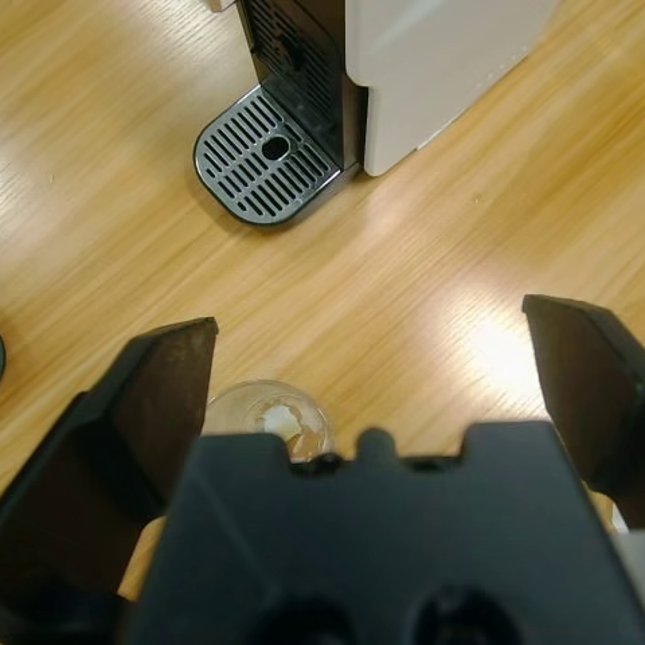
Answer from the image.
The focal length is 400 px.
Prompt: How much jaw opening does the drip tray at (258, 161) require in centimetres?
Response: 8.3

Prompt: depth of the drip tray at (258, 161)
Answer in centimetres.
Response: 26.8

